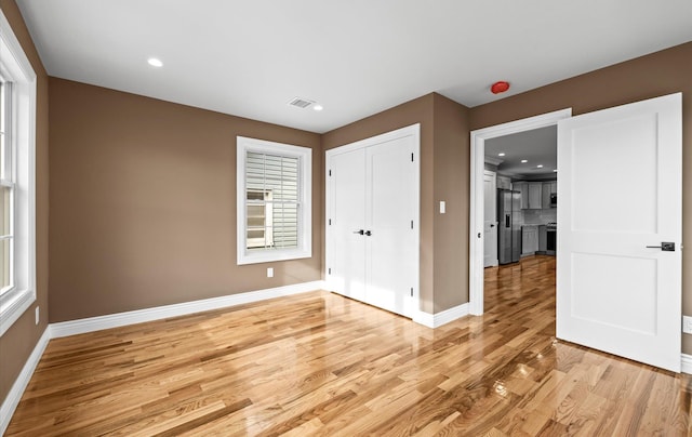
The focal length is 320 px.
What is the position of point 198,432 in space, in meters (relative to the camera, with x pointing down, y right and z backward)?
(1.14, -0.79, -1.70)

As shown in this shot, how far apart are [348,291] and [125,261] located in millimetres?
2667

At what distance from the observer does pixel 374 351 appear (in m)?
2.73

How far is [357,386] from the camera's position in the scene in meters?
2.15

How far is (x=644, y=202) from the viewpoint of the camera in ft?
8.01

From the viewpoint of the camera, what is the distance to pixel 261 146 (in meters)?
4.30

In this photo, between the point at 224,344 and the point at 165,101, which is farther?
the point at 165,101

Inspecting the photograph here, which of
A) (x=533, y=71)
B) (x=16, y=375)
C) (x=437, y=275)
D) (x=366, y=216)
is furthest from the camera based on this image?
(x=366, y=216)

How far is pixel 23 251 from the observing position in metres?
2.25

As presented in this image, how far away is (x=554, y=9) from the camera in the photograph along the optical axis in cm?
201

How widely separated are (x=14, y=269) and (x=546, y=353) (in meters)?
4.09

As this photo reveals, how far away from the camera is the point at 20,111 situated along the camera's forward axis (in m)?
2.24

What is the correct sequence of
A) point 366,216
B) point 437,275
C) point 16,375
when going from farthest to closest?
point 366,216 > point 437,275 > point 16,375

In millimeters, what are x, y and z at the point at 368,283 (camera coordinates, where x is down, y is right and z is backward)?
(853, 289, -4145)

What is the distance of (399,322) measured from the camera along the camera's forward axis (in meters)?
3.44

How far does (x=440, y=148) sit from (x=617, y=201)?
1558 millimetres

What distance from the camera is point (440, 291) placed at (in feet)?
11.1

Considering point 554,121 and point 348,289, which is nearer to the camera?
point 554,121

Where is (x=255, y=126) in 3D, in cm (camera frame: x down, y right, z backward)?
(-124, -121, -425)

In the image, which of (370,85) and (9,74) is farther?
(370,85)

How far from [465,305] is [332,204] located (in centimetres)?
226

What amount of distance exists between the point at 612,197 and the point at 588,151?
1.40 ft

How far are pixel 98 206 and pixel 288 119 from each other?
233cm
